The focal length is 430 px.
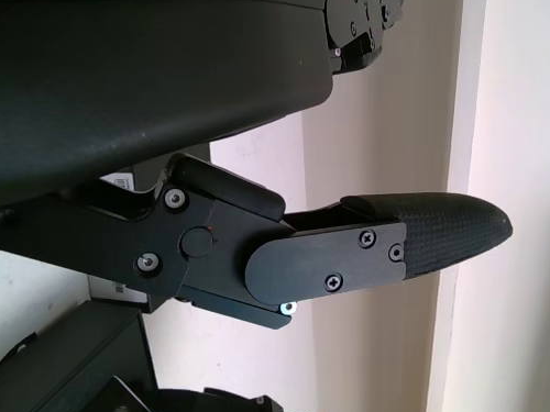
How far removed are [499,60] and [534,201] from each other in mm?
72

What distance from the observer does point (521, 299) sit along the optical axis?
22.9cm

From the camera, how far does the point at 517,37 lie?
7.34 inches

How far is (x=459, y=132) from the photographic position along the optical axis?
7.77 inches

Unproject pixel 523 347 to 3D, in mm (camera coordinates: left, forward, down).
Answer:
(-141, 239, 81)

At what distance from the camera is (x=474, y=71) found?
18.7 cm

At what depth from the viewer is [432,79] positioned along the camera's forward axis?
0.678ft

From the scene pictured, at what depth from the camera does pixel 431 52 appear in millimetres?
202

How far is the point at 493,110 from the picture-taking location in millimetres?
200

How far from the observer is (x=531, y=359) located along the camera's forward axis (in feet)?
0.789

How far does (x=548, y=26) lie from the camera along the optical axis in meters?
0.181

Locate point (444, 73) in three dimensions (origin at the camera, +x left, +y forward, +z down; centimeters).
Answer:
(-8.2, 20.2, -6.4)

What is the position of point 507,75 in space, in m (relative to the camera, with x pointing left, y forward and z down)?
(-0.108, 0.193, -0.061)
